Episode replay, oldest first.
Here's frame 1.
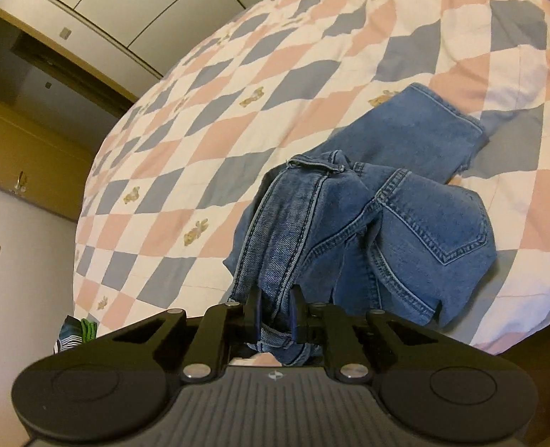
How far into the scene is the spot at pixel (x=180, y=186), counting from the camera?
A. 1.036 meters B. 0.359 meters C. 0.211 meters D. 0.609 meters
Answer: D
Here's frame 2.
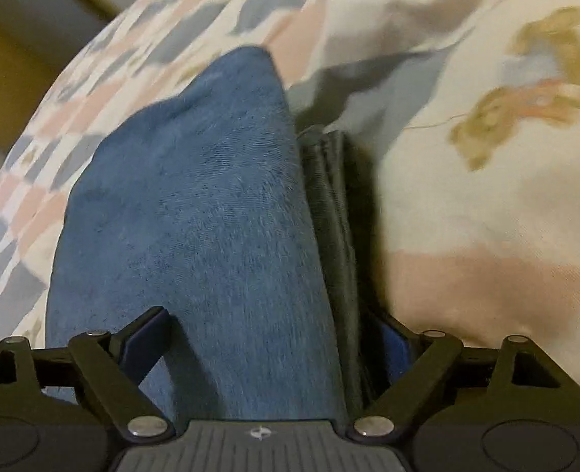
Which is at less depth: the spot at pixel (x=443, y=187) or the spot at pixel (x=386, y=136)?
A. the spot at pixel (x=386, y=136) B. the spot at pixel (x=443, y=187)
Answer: B
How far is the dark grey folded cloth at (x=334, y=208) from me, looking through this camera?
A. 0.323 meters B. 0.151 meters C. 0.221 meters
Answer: B
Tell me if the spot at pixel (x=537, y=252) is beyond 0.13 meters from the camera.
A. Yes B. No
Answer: B
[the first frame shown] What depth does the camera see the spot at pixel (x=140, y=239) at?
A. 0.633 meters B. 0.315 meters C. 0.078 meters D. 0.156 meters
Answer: A
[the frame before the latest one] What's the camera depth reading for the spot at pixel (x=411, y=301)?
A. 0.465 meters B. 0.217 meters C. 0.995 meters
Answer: B
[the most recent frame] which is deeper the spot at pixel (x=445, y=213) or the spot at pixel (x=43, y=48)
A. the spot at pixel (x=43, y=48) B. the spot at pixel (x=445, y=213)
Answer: A
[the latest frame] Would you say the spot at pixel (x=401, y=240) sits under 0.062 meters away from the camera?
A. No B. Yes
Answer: A
